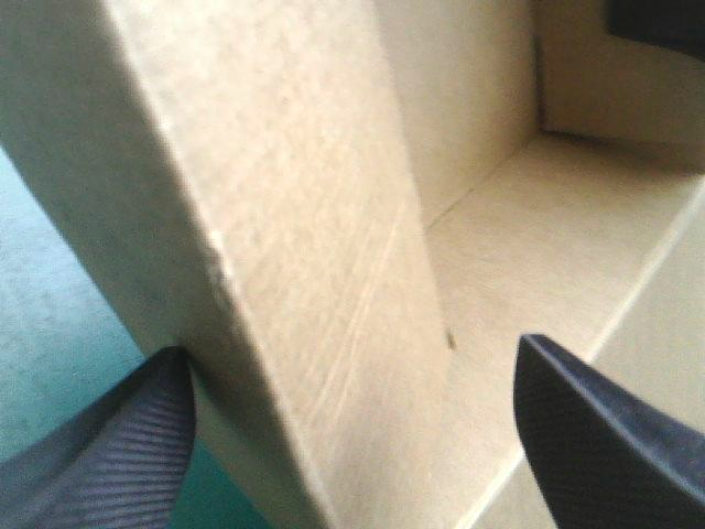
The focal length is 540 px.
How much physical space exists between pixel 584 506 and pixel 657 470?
26mm

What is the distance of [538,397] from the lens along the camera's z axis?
0.348 feet

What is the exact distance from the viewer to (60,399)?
0.306 meters

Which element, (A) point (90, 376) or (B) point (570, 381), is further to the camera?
(A) point (90, 376)

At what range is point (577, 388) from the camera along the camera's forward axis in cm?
9.2

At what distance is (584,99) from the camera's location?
298mm

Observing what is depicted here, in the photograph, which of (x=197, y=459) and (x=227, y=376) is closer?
(x=227, y=376)

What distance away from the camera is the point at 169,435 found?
104mm

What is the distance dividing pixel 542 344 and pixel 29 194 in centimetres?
33.9

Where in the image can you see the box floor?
(551, 244)

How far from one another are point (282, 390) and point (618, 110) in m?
0.258

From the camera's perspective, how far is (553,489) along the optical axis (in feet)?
0.334

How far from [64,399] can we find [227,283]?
0.274 metres

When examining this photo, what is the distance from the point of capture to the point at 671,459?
71 millimetres

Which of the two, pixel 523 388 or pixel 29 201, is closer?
pixel 523 388

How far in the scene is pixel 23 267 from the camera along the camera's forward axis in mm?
327

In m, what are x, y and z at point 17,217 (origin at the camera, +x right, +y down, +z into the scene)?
(-0.202, -0.012, 0.336)

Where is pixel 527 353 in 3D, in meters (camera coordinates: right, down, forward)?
(0.036, 0.023, 0.111)
